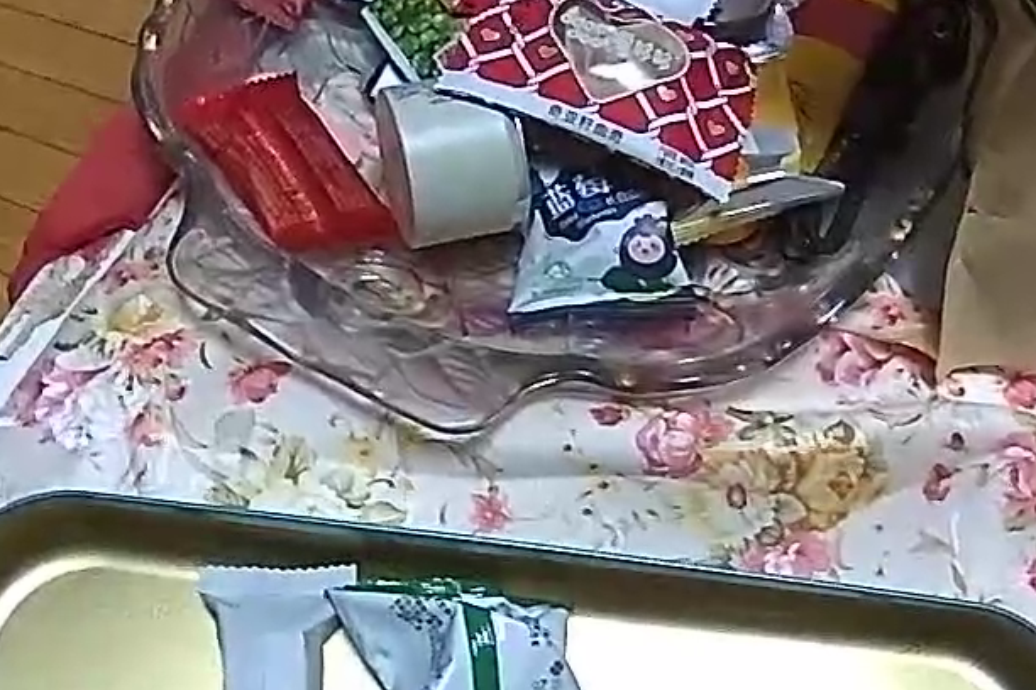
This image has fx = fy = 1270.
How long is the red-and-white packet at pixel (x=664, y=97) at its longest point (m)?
0.09 m.
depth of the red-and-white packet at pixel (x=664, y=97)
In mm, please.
327 mm.
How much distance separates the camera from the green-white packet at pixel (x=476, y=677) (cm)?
29 cm.
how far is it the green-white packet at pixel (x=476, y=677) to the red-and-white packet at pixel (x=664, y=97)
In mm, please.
164 mm.
